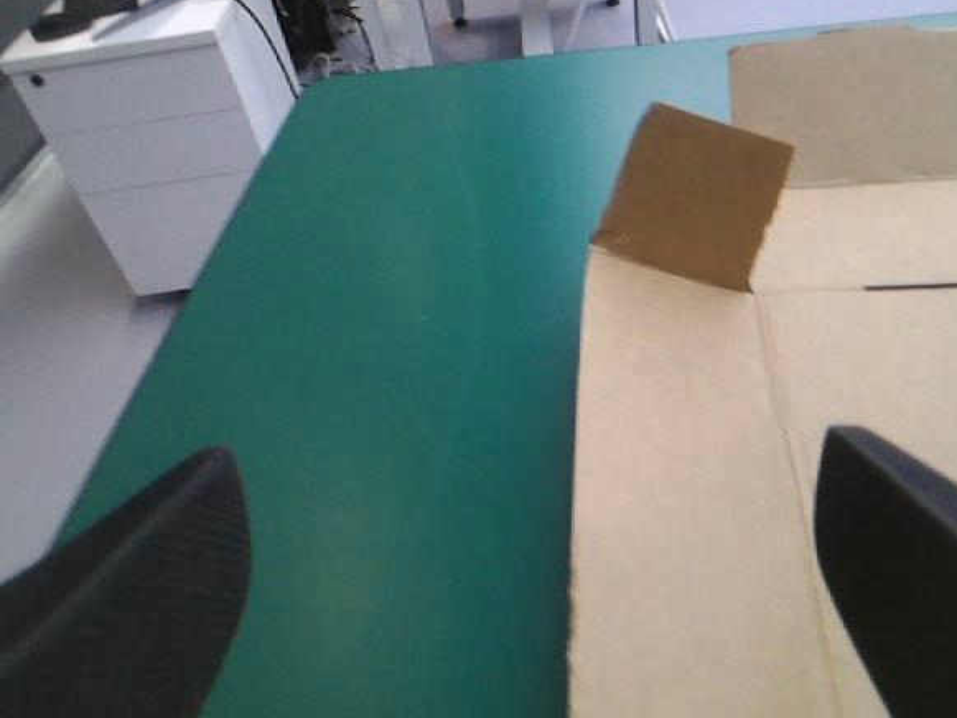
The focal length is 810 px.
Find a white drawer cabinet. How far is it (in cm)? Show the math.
Location: (147, 127)
Opposite edges: (67, 179), (294, 69)
Size in the image = sqrt((294 - 67)**2 + (179 - 69)**2) = 252 px
Actual size ~ 53.9 cm
Depth = focal length * actual size / size in the image = 810 * 53.9 / 252 = 173.2 cm
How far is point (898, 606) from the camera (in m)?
0.10
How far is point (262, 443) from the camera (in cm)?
43.4
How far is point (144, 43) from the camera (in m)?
1.50
